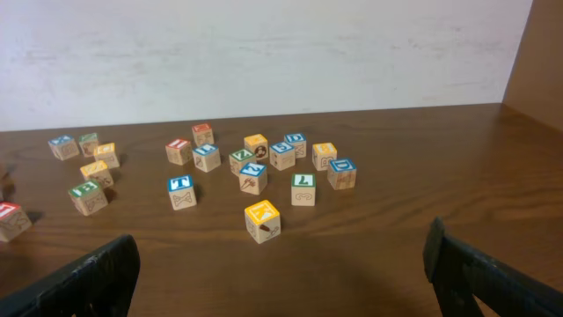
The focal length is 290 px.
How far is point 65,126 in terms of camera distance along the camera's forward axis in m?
0.60

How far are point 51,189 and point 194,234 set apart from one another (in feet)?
0.84

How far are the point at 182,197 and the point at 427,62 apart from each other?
21.95 inches

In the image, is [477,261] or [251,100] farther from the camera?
[251,100]

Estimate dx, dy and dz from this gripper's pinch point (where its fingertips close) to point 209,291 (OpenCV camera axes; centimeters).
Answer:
(-6.5, 9.2, 17.3)

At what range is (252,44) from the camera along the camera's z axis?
0.55 meters

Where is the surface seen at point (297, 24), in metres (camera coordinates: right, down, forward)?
(0.036, -0.253, 0.540)

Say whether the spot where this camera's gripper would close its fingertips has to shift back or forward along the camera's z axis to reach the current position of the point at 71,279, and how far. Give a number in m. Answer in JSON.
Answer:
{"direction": "back", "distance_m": 0.028}

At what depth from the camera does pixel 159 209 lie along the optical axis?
370 mm

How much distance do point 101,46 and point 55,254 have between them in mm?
389

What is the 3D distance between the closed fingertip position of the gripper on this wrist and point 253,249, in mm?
224

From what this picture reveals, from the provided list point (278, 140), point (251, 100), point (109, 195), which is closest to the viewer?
point (109, 195)

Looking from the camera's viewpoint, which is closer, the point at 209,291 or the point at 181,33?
the point at 209,291

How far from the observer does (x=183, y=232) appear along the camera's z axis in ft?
1.09

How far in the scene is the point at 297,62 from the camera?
1.886ft

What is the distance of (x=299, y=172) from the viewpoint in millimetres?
429

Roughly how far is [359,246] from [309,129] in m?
0.29

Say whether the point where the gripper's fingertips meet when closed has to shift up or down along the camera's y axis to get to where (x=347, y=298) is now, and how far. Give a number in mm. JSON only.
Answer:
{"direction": "down", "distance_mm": 93}

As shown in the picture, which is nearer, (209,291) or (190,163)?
(209,291)

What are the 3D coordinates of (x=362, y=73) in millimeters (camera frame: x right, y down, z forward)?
(176, -176, 598)

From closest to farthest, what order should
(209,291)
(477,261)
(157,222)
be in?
(477,261)
(209,291)
(157,222)

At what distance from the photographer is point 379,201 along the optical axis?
37.0 cm

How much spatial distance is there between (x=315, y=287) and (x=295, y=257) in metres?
0.04

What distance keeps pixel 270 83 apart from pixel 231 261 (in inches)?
15.56

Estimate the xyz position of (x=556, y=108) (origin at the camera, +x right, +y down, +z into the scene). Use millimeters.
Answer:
(531, -93, 542)

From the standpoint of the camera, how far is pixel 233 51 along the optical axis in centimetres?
55.3

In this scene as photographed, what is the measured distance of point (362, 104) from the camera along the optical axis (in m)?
0.63
